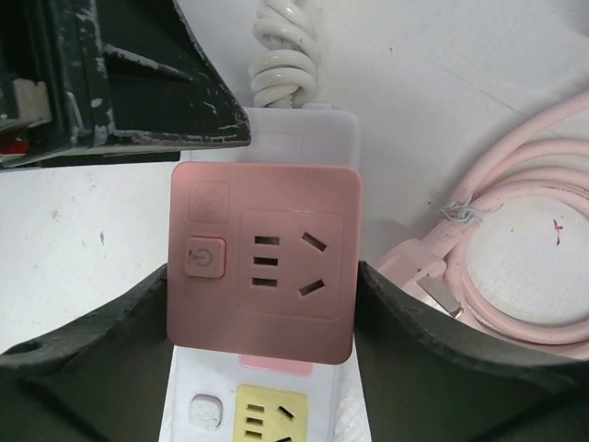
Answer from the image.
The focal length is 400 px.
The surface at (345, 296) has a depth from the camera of 0.111m.
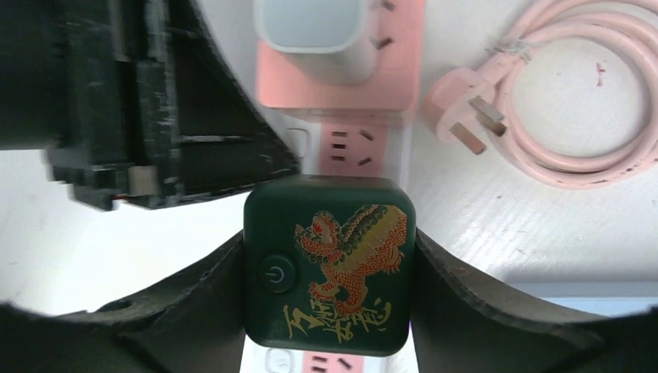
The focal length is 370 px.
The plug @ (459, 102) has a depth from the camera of 0.168m.
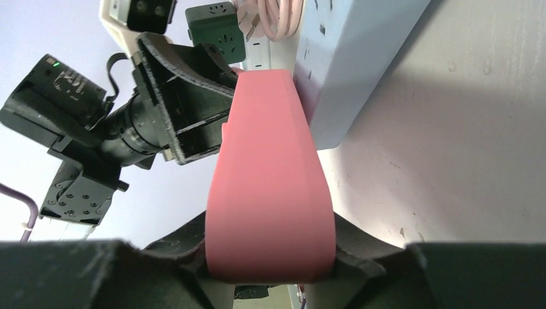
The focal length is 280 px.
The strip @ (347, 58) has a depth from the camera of 0.106m.
